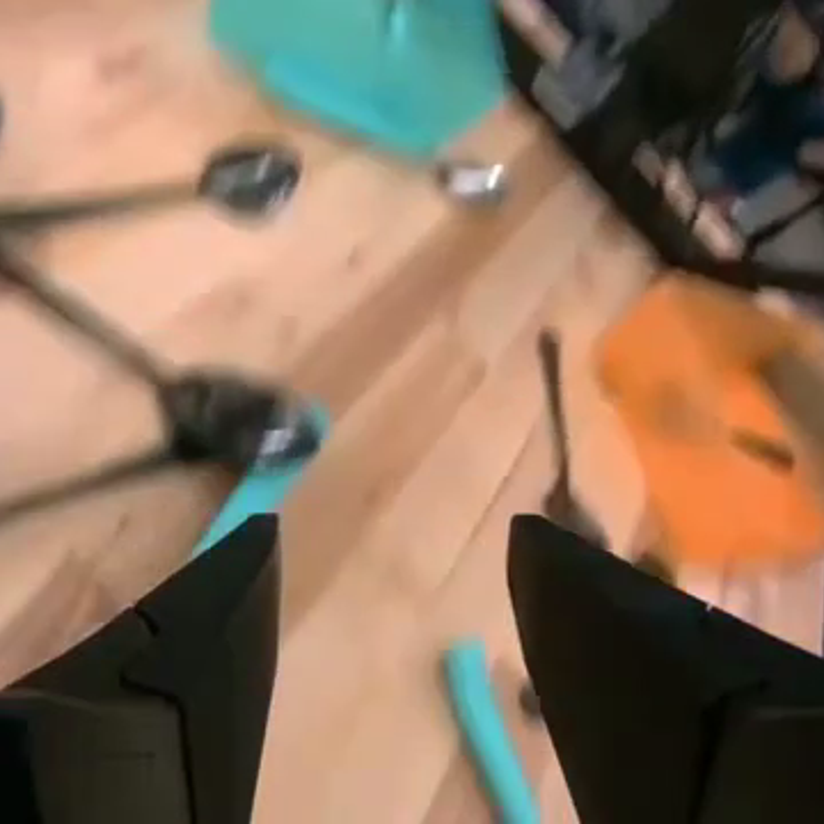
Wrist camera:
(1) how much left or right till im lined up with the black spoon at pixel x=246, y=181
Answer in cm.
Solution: 5.3 cm left.
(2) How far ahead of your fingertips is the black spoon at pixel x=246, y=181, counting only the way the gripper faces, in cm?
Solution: About 30.0 cm.
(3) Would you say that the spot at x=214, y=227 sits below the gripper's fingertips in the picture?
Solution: No.
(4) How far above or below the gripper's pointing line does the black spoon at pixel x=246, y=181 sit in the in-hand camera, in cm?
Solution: 4.0 cm up.
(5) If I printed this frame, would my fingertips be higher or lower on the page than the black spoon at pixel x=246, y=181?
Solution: Lower.
